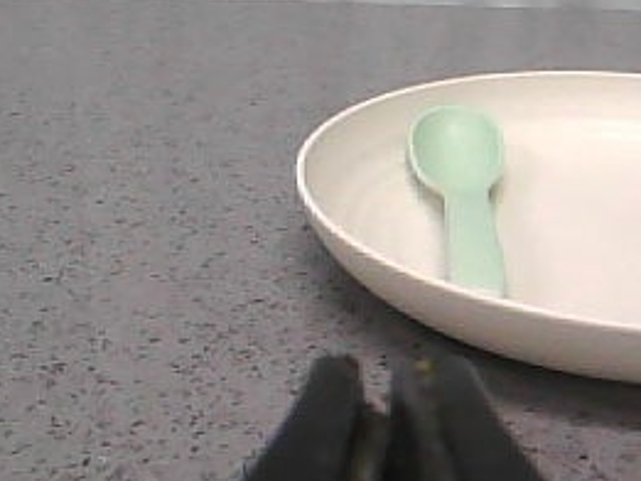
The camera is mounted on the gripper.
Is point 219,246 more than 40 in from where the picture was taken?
No
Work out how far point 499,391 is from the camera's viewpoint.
12.7 in
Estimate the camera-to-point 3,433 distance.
12.0 in
